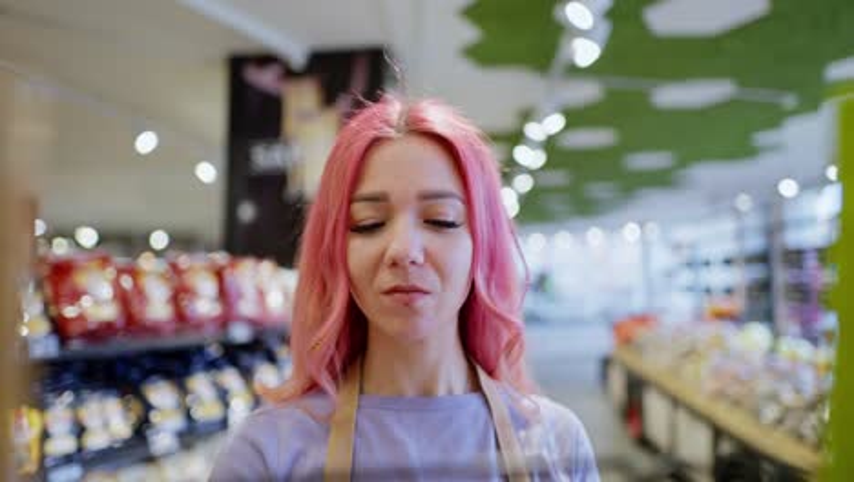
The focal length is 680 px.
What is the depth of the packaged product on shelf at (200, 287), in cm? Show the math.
Opposite edges: (193, 254), (204, 331)
True size ≈ 25.0 cm
Size in the image = √((204 - 193)² + (331 - 254)²) = 78 px
Distance from the camera = focal length × true size / size in the image = 680 × 25.0 / 78 = 217.9 cm
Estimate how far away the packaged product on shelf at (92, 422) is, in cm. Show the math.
Opposite edges: (88, 391), (97, 451)
True size ≈ 16.1 cm
Size in the image = √((97 - 88)² + (451 - 391)²) = 61 px
Distance from the camera = focal length × true size / size in the image = 680 × 16.1 / 61 = 179.5 cm
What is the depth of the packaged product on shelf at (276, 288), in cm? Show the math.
Opposite edges: (271, 260), (271, 325)
True size ≈ 24.5 cm
Size in the image = 325 - 260 = 65 px
Distance from the camera = focal length × true size / size in the image = 680 × 24.5 / 65 = 256.3 cm
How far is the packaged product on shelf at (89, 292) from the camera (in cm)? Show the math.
Opposite edges: (88, 254), (88, 340)
True size ≈ 21.3 cm
Size in the image = 340 - 254 = 86 px
Distance from the camera = focal length × true size / size in the image = 680 × 21.3 / 86 = 168.4 cm
